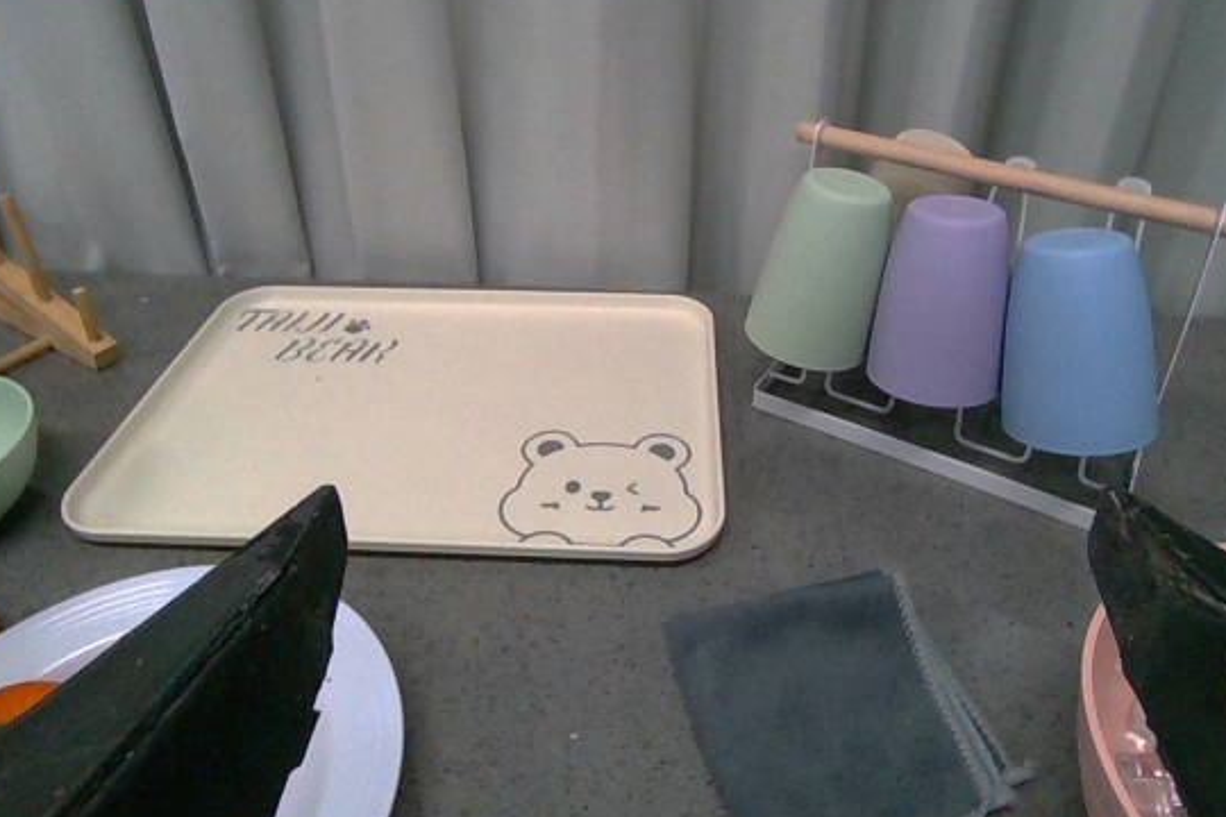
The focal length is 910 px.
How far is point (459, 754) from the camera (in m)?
0.387
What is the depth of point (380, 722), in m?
0.367
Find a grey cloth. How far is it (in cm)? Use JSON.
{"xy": [838, 731], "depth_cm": 38.7}
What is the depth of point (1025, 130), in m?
0.696
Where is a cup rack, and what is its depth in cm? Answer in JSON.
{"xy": [838, 402], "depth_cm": 59.5}
